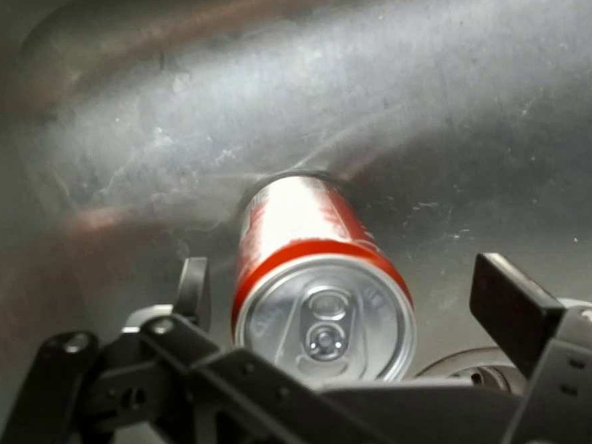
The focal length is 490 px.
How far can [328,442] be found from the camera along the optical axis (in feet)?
0.242

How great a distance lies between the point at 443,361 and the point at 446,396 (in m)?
0.193

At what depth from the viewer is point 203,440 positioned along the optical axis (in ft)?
0.323

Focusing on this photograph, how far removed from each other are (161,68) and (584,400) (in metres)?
0.203

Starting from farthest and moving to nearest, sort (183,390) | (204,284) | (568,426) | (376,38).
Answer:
(376,38) > (204,284) > (183,390) > (568,426)

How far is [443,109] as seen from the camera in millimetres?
240

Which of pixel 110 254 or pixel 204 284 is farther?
pixel 110 254

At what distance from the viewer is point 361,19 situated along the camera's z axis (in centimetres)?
22.6

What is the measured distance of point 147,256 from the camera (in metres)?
0.250

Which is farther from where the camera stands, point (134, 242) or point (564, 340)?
point (134, 242)

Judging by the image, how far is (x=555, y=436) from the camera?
7.8cm

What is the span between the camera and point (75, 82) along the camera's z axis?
0.730 ft

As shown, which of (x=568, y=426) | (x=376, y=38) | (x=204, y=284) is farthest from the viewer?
(x=376, y=38)

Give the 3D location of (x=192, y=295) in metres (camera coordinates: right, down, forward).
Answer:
(-0.028, 0.020, 0.129)

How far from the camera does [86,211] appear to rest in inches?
9.42

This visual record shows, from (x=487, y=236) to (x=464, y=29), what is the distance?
0.328 ft

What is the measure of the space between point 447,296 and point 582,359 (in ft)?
0.551

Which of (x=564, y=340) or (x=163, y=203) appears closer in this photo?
(x=564, y=340)

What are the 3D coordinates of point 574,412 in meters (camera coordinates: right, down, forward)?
(0.046, 0.031, 0.086)

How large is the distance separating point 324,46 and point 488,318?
0.454ft

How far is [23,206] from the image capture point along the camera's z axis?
0.671 feet

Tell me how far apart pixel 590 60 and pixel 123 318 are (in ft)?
0.847

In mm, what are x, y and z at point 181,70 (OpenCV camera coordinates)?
(-54, -71, 226)
